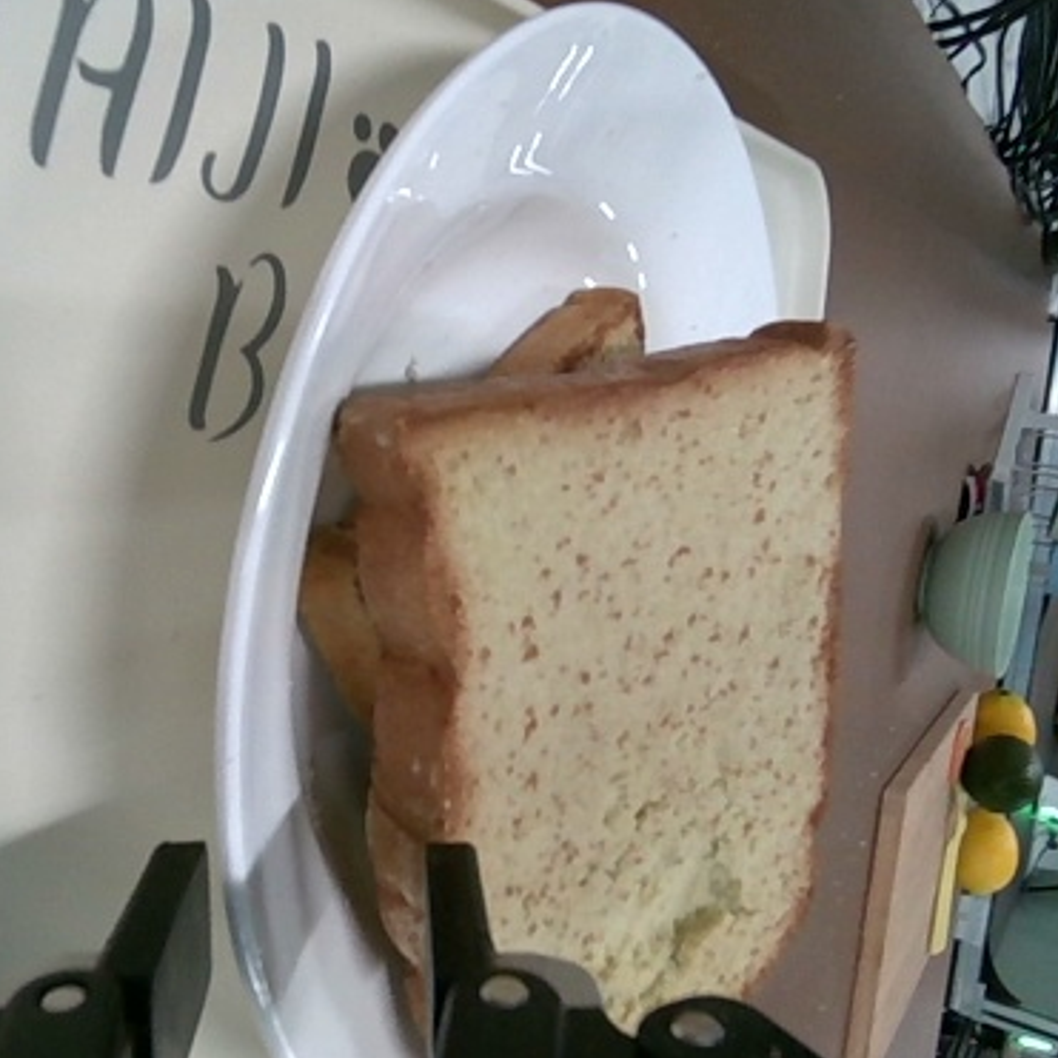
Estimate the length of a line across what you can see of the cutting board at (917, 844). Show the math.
Physical size: about 25.9 cm
Endpoints: (888, 1047), (935, 720)
Apparent size = sqrt((935 - 888)^2 + (1047 - 720)^2) = 330 px
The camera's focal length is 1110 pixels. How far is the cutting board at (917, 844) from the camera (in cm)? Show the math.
Distance = focal length * physical size / apparent size = 1110 * 25.9 / 330 = 87.1 cm
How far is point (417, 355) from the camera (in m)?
0.21
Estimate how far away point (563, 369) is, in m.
0.23
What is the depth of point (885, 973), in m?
0.80
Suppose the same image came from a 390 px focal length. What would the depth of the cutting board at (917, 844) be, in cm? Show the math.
Distance = focal length * physical size / apparent size = 390 * 25.9 / 330 = 30.6 cm
